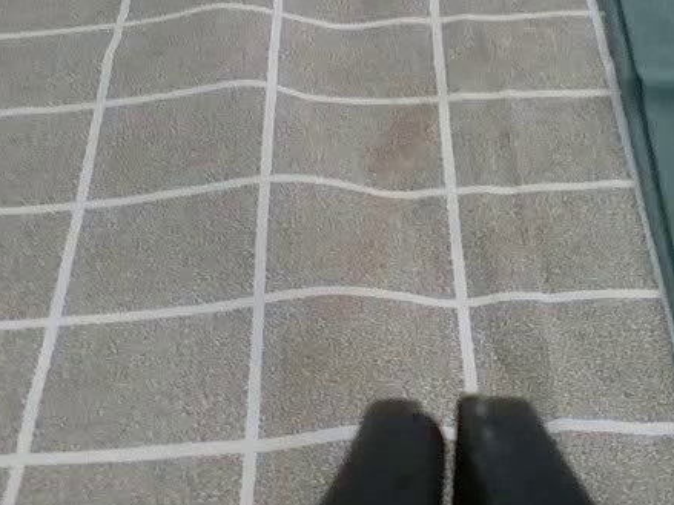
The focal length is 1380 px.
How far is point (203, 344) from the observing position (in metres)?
0.32

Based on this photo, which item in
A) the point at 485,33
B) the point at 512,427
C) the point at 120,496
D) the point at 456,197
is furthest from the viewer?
the point at 485,33

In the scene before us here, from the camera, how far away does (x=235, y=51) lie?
1.313 ft

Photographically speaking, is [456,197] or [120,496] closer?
[120,496]

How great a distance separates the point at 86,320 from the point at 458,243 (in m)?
0.09

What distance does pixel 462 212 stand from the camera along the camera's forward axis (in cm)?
34.5

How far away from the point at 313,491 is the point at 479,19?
175 millimetres

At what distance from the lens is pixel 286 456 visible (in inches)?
11.58

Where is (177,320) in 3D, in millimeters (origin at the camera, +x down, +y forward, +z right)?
(15, 325, -37)

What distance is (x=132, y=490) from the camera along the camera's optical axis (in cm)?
29.1

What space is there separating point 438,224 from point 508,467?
0.24 meters

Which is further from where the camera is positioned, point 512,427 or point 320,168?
point 320,168

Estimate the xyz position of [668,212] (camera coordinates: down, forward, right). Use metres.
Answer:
(-0.010, 0.338, 0.082)

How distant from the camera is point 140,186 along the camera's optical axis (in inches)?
14.18

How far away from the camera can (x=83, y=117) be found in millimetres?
384

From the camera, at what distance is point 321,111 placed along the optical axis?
37.8cm

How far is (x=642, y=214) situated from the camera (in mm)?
341

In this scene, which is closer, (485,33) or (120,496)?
(120,496)

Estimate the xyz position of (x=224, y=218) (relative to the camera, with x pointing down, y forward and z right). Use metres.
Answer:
(-0.009, 0.348, -0.028)

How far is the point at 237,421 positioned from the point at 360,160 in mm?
89

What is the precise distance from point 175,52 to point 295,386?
0.14m

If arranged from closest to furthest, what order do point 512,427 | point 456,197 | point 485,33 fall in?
point 512,427 < point 456,197 < point 485,33

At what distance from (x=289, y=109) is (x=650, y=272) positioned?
11.1 cm
